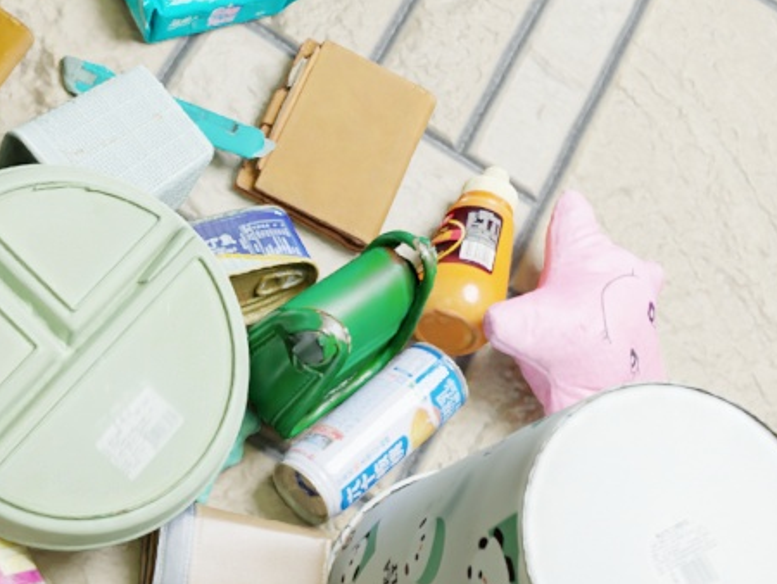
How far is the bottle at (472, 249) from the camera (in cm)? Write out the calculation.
Opposite edges: (486, 167), (453, 357)
Actual size parallel to the image plane ≈ 13.2 cm
Size in pixels = sqrt((486 - 453)^2 + (357 - 167)^2) = 193 px
Focal length ≈ 1580 px
Distance from the camera = focal length * actual size / size in pixels = 1580 * 13.2 / 193 = 108.1 cm
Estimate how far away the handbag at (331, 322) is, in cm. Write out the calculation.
Opposite edges: (248, 400), (436, 261)
Actual size parallel to the image plane ≈ 14.7 cm
Size in pixels = sqrt((436 - 248)^2 + (400 - 261)^2) = 234 px
Distance from the camera = focal length * actual size / size in pixels = 1580 * 14.7 / 234 = 99.3 cm
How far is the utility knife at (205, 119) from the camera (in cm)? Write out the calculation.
Opposite edges: (58, 70), (271, 148)
Actual size parallel to the image plane ≈ 15.3 cm
Size in pixels = sqrt((271 - 58)^2 + (148 - 70)^2) = 227 px
Distance from the camera = focal length * actual size / size in pixels = 1580 * 15.3 / 227 = 106.5 cm
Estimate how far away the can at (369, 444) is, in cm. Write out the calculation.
Opposite edges: (285, 502), (458, 365)
Actual size parallel to the image plane ≈ 14.2 cm
Size in pixels = sqrt((458 - 285)^2 + (502 - 365)^2) = 221 px
Distance from the camera = focal length * actual size / size in pixels = 1580 * 14.2 / 221 = 101.5 cm
